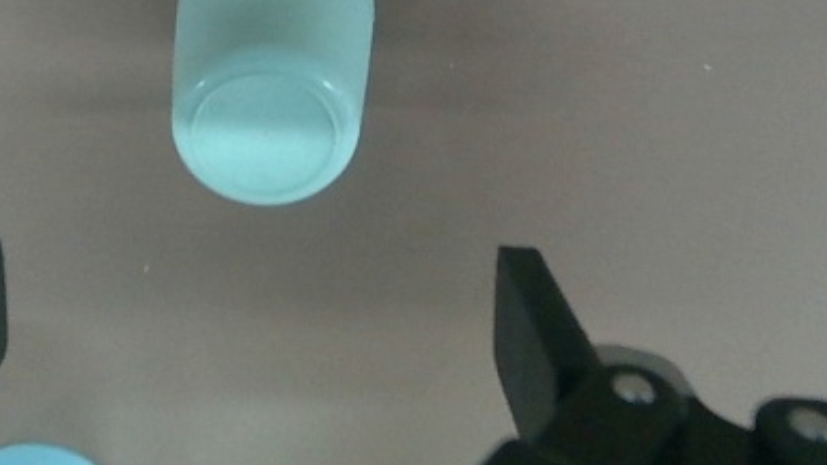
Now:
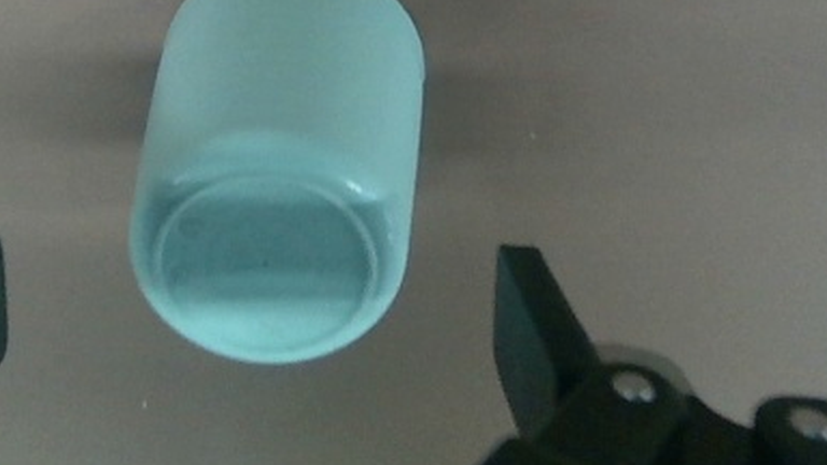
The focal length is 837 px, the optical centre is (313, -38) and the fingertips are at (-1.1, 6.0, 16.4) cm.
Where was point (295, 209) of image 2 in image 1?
[286, 97]
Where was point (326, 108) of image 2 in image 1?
[307, 34]
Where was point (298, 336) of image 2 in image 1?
[282, 183]
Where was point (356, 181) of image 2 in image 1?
[328, 81]
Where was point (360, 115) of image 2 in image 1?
[330, 40]
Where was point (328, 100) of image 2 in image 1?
[308, 29]
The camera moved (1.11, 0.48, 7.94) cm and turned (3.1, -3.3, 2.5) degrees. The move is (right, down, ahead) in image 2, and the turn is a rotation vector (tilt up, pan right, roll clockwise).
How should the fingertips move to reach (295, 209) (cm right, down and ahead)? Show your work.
Match in image 1: (286, 97)
Lens distortion: small
With the camera's turn undone = (286, 97) rotated by (-3.1, 3.3, -2.5) degrees = (341, 144)
Shift in y = 144 − 209 = -65 px
Pixels from centre = 144 − (-38) = 182 px
Depth = (focal length × move down − pixels from centre × move ahead) ÷ shift = (837 × 0.48 − 182 × 7.94) ÷ (-65) = (401.76 − 1445.08) ÷ (-65) = -1043.32 ÷ (-65) = 16.1 cm
Right of the camera = (x − centre x) × depth ÷ focal length = (295 − 313) × 16.1 ÷ 837 = -0.3 cm
Down from the camera = (y − centre y) × depth ÷ focal length = (209 − (-38)) × 16.1 ÷ 837 = 4.8 cm
From the fingertips = (right, down, depth) − fingertips = (-0.3, 4.8, 16.1) − (-1.1, 6.0, 16.4) = (0.8, -1.2, -0.3) cm
Would the fingertips close on that exact spot? maybe
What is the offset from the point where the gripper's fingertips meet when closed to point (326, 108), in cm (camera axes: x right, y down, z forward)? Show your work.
Match in image 1: (307, 34)
Lens distortion: small
With the camera's turn undone = (307, 34) rotated by (-3.1, 3.3, -2.5) degrees = (360, 79)
Shift in x = 360 − 326 = 34 px
Pixels from centre = 360 − 313 = 47 px
Depth = (focal length × move right − pixels from centre × move ahead) ÷ shift = (837 × 1.11 − 47 × 7.94) ÷ 34 = (929.07 − 373.18) ÷ 34 = 555.89 ÷ 34 = 16.3 cm
Right of the camera = (x − centre x) × depth ÷ focal length = (326 − 313) × 16.3 ÷ 837 = 0.3 cm
Down from the camera = (y − centre y) × depth ÷ focal length = (108 − (-38)) × 16.3 ÷ 837 = 2.8 cm
From the fingertips = (right, down, depth) − fingertips = (0.3, 2.8, 16.3) − (-1.1, 6.0, 16.4) = (1.4, -3.2, -0.1) cm
Would the fingertips close on that exact spot? no
